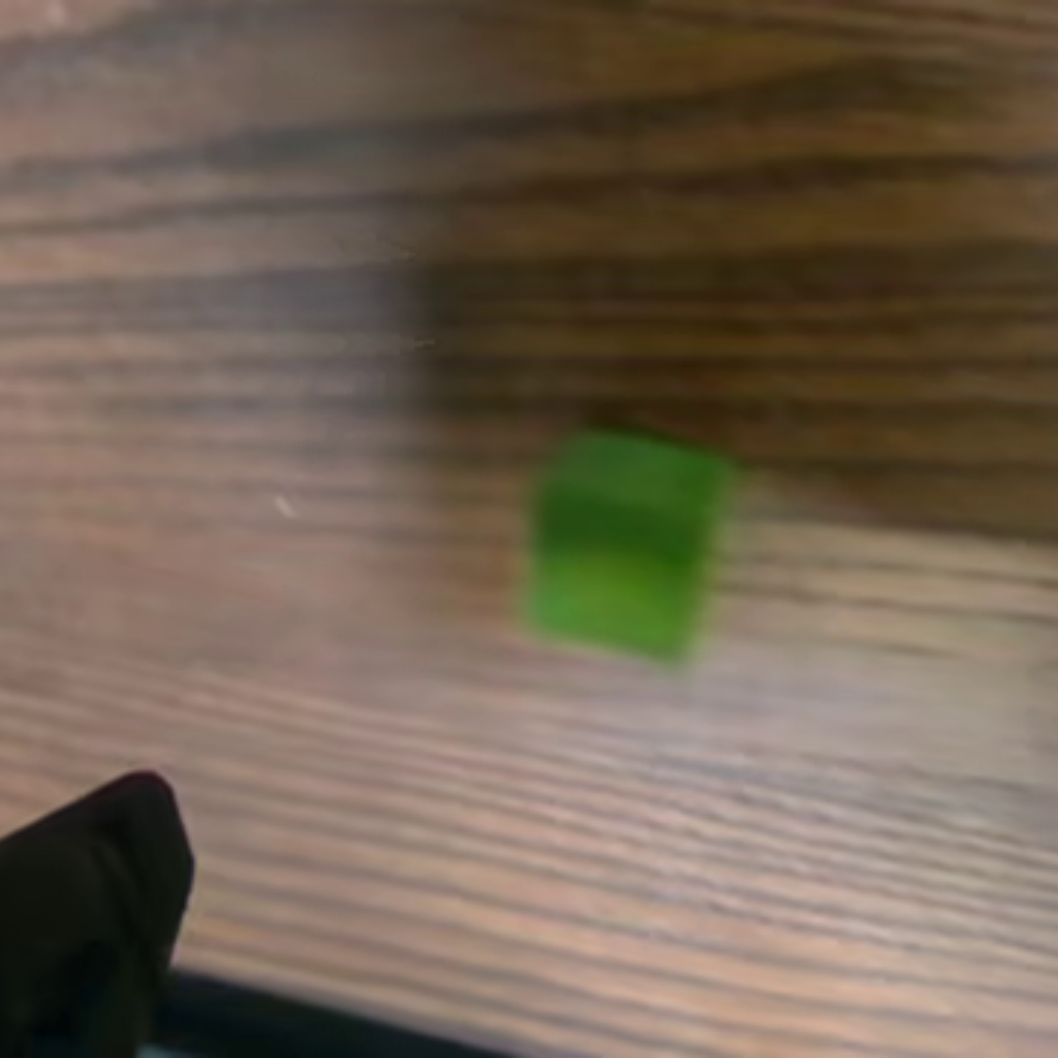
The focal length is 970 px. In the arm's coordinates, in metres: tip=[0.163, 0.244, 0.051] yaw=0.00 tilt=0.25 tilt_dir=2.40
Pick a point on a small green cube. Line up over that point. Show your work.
Small green cube: at (627, 545)
Going straight down, the gripper lands at: (728, 589)
Gap right in the picture ≈ -0.013 m
Gap up in the picture ≈ 0.015 m
Picture right, in the arm's axes = (cos(yaw), sin(yaw)) = (cos(0.00), sin(0.00)) = (1.000, 0.000)
Picture up, in the arm's axes = (-sin(yaw), cos(yaw)) = (0.000, 1.000)
Move = gap right · picture right + gap up · picture up = -0.013 · (1.000, 0.000) + 0.015 · (0.000, 1.000) = (-0.013, 0.015) m
Target = tip + move = (0.163, 0.244) + (-0.013, 0.015) = (0.150, 0.259) m
Distance to move = √((-0.013)² + 0.015²) = 0.01985 m
Lined up before moving (within 0.02 m)? 0.01985 < 0.02, so yes
